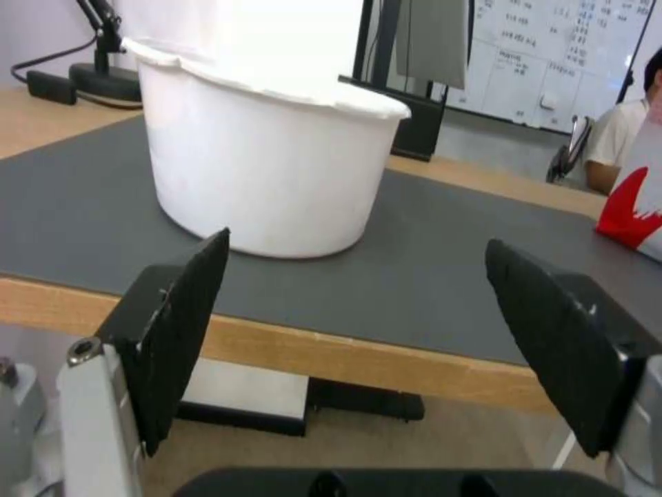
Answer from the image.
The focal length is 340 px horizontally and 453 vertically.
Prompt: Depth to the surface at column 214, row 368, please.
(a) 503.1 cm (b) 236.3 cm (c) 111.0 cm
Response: (c) 111.0 cm

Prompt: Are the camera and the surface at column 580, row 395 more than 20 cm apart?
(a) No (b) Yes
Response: (a) No

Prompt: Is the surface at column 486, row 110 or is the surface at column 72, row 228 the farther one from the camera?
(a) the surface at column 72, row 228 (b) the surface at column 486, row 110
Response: (b) the surface at column 486, row 110

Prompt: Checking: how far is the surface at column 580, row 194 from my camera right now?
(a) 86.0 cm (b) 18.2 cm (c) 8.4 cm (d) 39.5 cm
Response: (a) 86.0 cm

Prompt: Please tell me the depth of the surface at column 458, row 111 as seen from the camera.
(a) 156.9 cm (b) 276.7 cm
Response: (b) 276.7 cm

